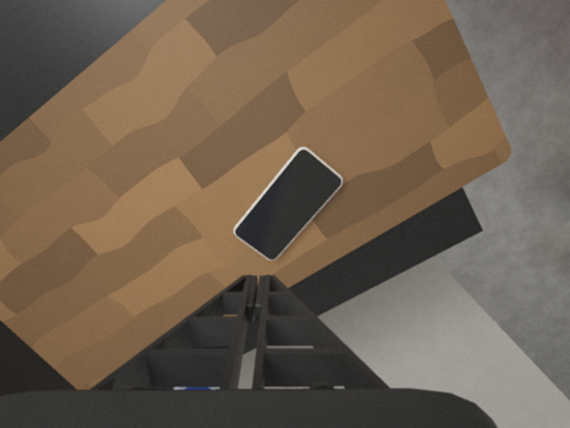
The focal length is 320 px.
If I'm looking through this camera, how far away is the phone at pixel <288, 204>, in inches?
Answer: 15.6 in.
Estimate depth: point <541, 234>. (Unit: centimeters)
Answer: 133.7 cm.
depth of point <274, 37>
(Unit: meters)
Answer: 0.347 m.
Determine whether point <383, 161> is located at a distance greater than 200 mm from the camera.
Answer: Yep.
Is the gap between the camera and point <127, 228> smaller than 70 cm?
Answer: Yep.
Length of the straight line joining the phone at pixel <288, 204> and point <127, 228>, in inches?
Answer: 8.3 in.
